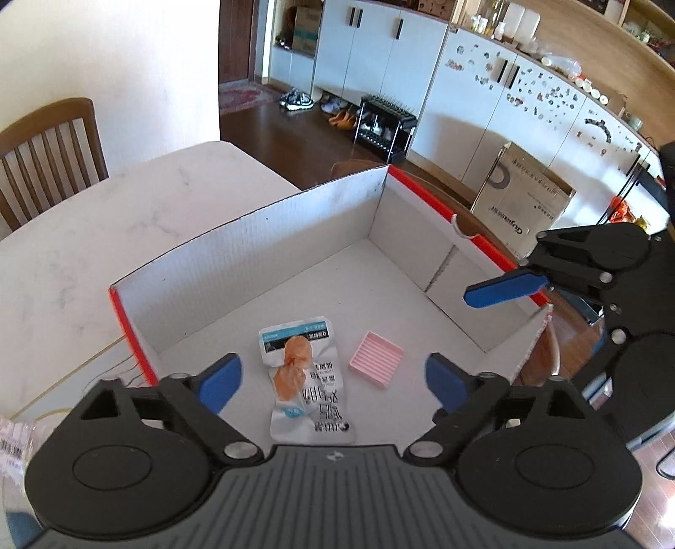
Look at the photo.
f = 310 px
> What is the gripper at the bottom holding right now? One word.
Nothing
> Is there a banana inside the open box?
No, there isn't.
> How much farther away does the point at column 504, row 129 sit than the white cardboard box at column 320, row 219?
approximately 1069mm
> Find the real distance, not the image one, between the white cardboard box at column 320, row 219 and the point at column 504, row 129.
approximately 1578mm
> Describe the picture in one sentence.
A wrist-camera view of a black gripper with blue pads over an open white box holding a snack-like packet and a small pink ridged block, with a marble-look table, a chair and white cabinets around it.
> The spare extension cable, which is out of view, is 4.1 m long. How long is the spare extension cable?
4.1 m
